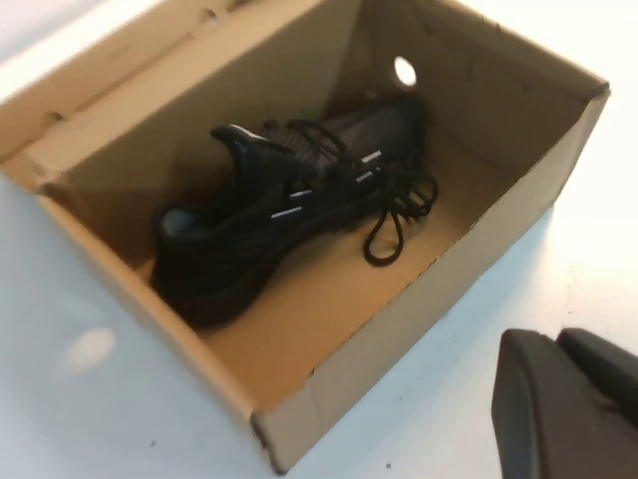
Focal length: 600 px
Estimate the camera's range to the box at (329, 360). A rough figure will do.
Somewhere near 0.30 meters.
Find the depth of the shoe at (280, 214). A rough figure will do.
I'd say 0.43 meters.
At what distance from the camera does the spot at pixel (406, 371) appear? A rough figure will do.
The camera is 0.43 meters from the spot at pixel (406, 371).
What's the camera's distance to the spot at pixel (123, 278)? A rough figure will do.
It's about 0.34 meters away.
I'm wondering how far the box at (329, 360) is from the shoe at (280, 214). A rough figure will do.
approx 0.15 meters
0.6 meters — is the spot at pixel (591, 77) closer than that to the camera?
yes
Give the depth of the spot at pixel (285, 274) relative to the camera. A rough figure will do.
Close to 0.47 meters.
